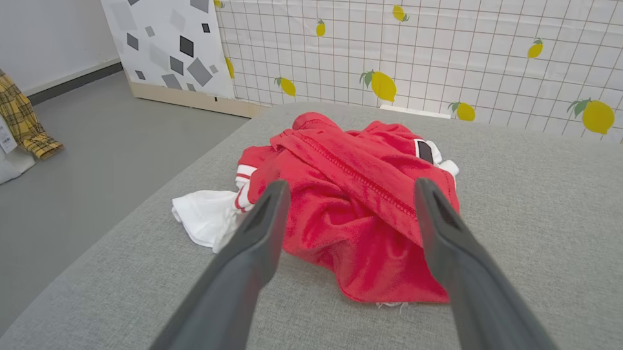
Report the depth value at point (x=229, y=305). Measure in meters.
Roughly 0.068 meters from the viewpoint.
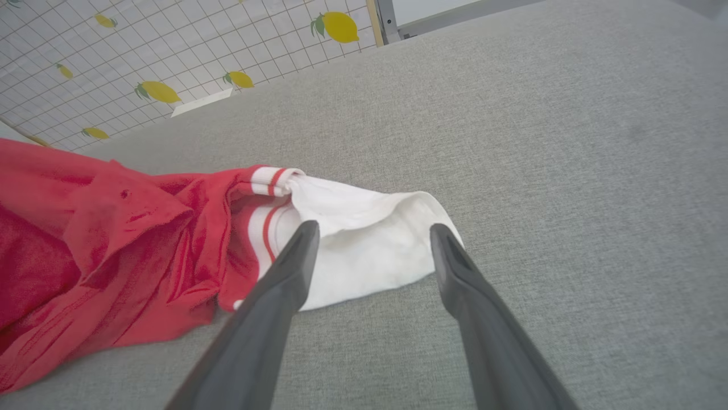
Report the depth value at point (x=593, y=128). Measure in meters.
Roughly 0.193 meters from the viewpoint.
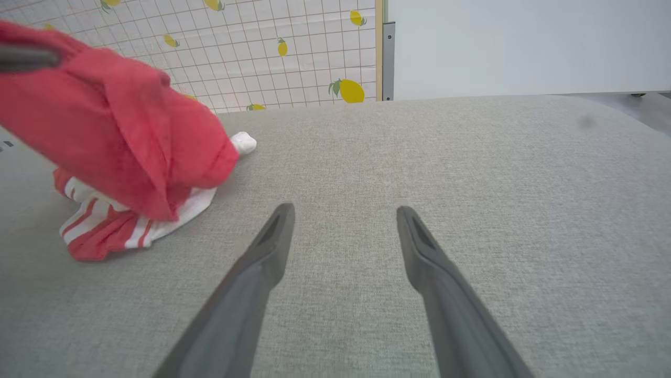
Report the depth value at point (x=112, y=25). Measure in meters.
Roughly 0.788 meters from the viewpoint.
